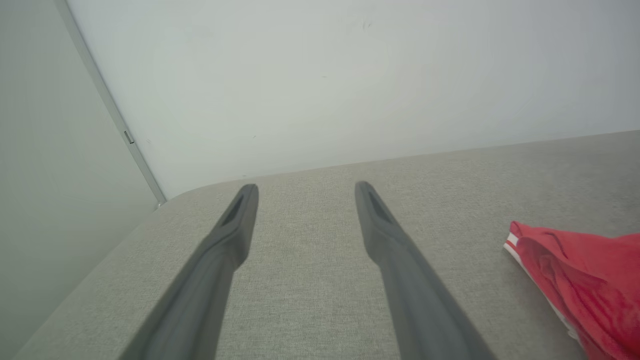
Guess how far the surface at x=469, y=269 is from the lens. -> 9.1 inches
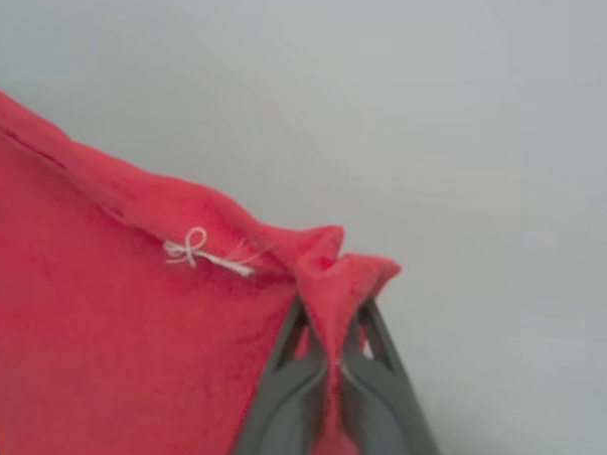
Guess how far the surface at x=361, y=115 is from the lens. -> 17.5 inches
